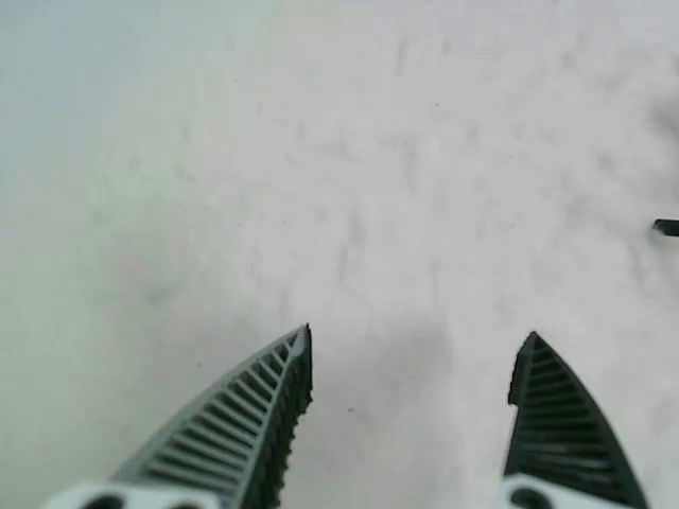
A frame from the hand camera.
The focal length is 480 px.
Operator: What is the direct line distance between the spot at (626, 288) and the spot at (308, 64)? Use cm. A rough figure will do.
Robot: The distance is about 13 centimetres.
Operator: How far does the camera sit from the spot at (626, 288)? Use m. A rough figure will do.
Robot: Around 0.14 metres.
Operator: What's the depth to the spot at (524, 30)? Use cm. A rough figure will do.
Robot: 17 centimetres from the camera.
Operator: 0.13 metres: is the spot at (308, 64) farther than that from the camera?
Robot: Yep.
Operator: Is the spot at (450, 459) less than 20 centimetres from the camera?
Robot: Yep.
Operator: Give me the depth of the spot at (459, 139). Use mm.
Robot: Maybe 165 millimetres.
